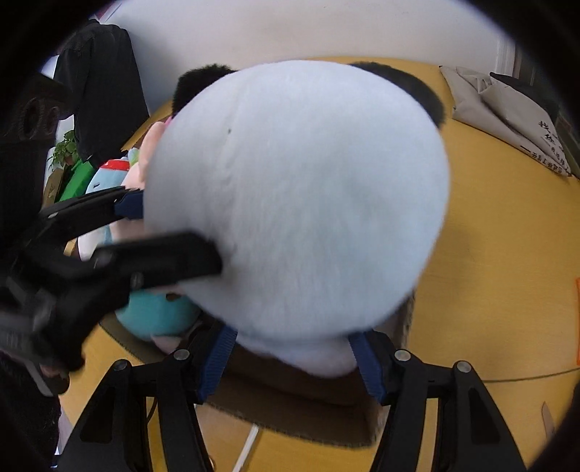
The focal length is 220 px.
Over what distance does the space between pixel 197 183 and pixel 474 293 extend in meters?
0.233

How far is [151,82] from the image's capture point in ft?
2.252

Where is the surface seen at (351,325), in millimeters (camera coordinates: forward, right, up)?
(84, 24, -30)

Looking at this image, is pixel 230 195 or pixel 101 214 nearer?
pixel 230 195

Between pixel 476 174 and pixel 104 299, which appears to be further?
pixel 476 174

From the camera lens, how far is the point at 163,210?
3.25 inches

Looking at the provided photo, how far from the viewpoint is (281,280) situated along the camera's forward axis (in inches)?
2.85

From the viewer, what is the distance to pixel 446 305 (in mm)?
163

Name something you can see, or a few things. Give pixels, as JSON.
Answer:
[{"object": "yellow tabletop", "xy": [500, 254]}]

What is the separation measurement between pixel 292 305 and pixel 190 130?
0.074m

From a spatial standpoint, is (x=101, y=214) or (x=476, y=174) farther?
(x=476, y=174)

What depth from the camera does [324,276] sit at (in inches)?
2.79

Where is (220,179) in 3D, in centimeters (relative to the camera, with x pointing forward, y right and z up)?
(6.3, -2.1, 2.2)

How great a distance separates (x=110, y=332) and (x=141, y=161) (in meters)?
0.149

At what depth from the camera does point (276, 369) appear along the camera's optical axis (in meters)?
0.177

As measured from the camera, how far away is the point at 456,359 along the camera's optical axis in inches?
5.44

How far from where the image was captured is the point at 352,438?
0.082 meters

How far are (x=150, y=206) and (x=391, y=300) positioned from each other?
11.2cm
